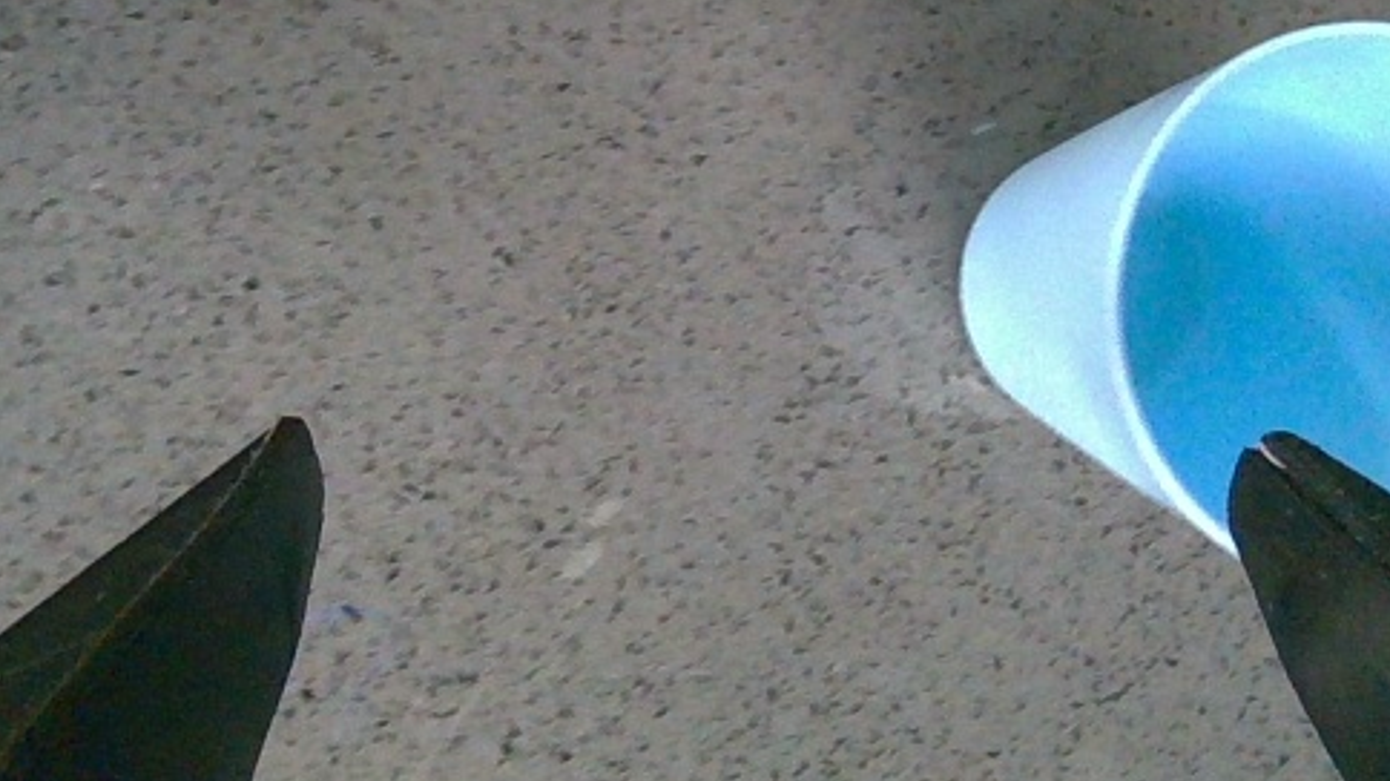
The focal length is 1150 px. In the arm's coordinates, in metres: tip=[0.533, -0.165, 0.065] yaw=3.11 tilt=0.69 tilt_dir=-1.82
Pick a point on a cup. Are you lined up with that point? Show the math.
Cup: at (1313, 279)
Going straight down, the gripper lands at: (589, 428)
Offset right in the image: about 0.126 m
Offset up in the image: about 0.029 m
Image right, in the arm's axes = (cos(yaw), sin(yaw)) = (cos(3.11), sin(3.11)) = (-1.000, 0.032)
Image up, in the arm's axes = (-sin(yaw), cos(yaw)) = (-0.032, -1.000)
Move = offset right * image right + offset up * image up = 0.126 * (-1.000, 0.032) + 0.029 * (-0.032, -1.000) = (-0.127, -0.025) m
Target = tip + move = (0.533, -0.165) + (-0.127, -0.025) = (0.406, -0.190) m
Length of the move = sqrt((-0.127)^2 + (-0.025)^2) = 0.129 m
Lined up (within 0.02 m)? 0.129 >= 0.02, so no
